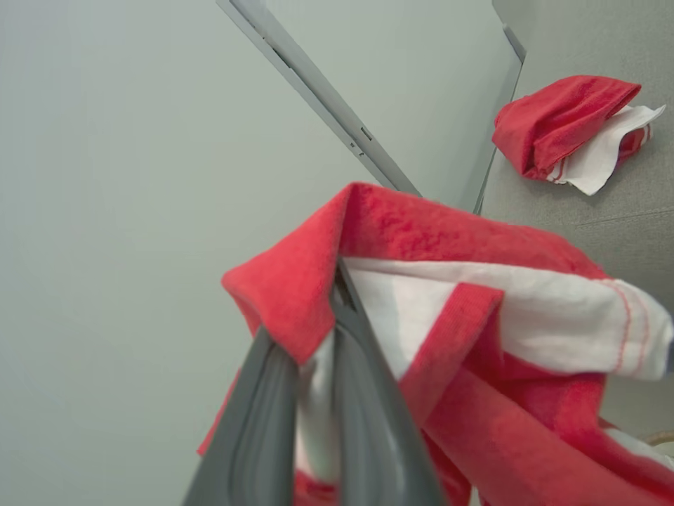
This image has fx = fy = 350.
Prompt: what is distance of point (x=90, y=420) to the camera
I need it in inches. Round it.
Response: The depth is 15 in.

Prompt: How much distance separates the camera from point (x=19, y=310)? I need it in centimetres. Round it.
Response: The depth is 34 cm.

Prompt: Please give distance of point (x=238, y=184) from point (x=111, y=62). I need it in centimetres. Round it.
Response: The distance is about 24 cm.

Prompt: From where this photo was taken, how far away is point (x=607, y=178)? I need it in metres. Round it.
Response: It's about 0.42 m away.

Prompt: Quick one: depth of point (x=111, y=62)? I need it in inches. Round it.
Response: I'd estimate 16 in.

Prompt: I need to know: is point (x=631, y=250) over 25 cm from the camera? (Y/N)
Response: Y.

